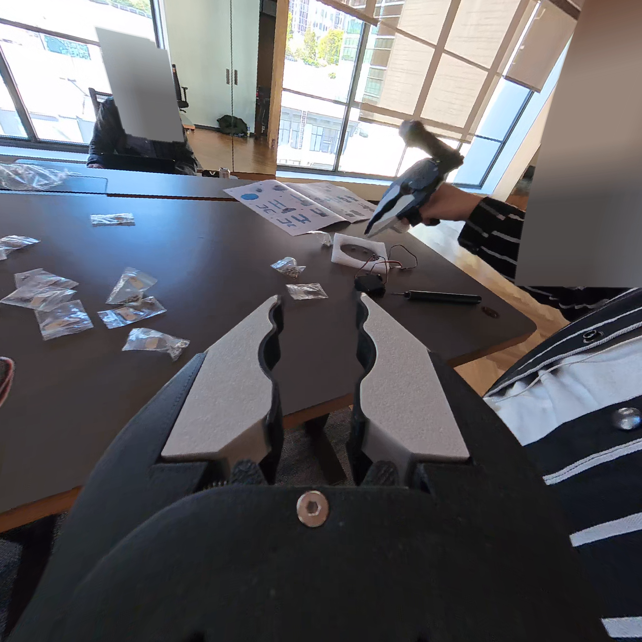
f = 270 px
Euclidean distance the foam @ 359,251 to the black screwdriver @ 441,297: 202 mm
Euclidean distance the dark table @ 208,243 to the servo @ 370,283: 304 mm
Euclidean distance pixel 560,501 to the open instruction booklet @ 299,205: 719 mm
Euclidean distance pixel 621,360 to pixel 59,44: 3952 mm
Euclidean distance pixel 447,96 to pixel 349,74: 1713 mm
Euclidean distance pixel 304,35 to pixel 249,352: 4154 mm
